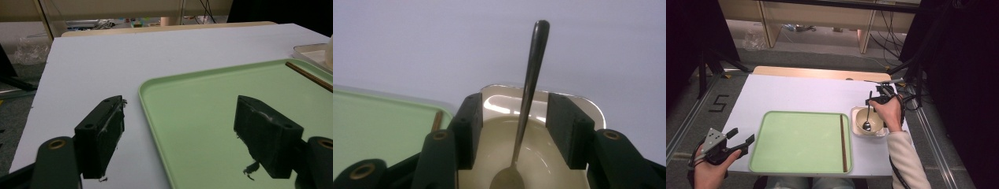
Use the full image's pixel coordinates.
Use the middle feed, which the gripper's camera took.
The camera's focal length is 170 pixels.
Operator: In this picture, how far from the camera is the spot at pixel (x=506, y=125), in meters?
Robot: about 0.173 m
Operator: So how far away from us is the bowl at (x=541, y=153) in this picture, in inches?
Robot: about 7.3 in
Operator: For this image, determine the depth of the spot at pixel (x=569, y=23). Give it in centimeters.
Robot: about 22.6 cm
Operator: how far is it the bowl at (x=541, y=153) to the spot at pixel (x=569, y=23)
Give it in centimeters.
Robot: about 17.1 cm
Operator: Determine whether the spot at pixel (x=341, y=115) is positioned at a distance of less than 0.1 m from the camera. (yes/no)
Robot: no
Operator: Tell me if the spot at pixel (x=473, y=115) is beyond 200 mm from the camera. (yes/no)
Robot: no
